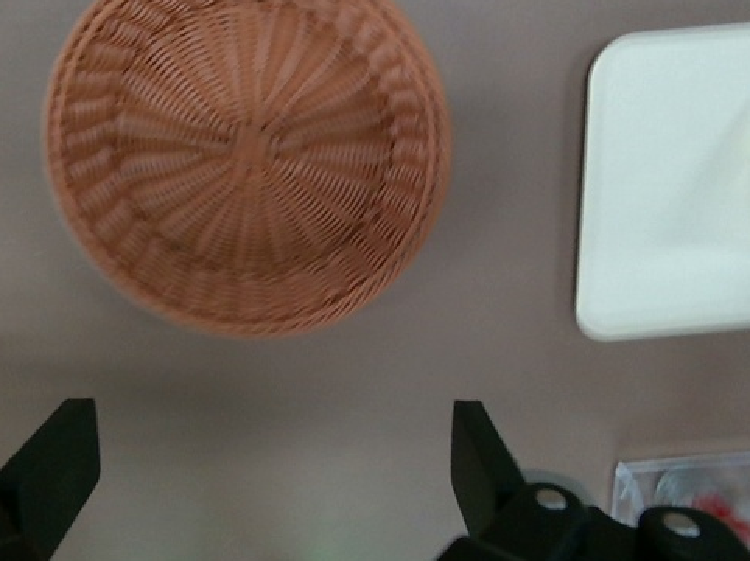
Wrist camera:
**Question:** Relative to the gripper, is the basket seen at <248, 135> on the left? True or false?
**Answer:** true

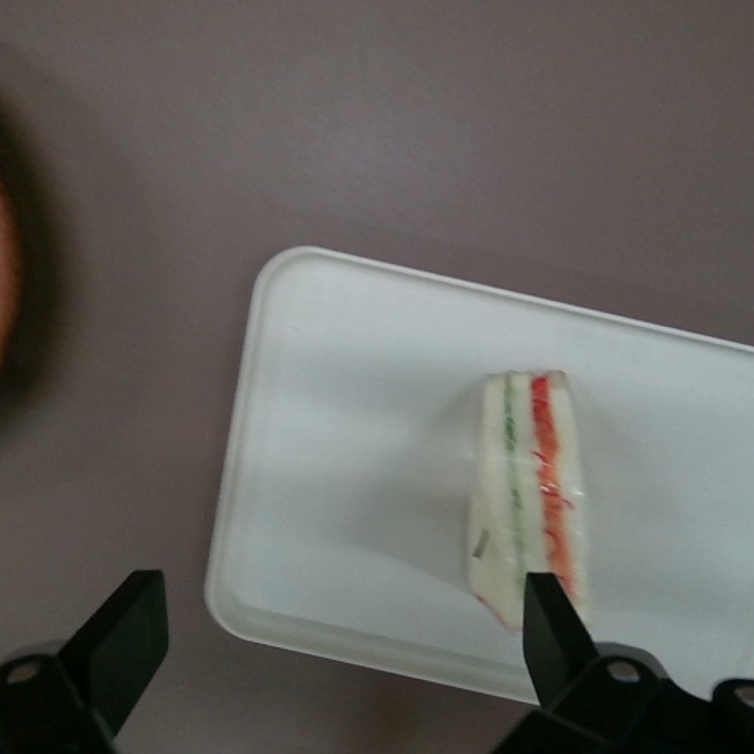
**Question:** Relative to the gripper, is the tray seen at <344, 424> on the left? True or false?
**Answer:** true

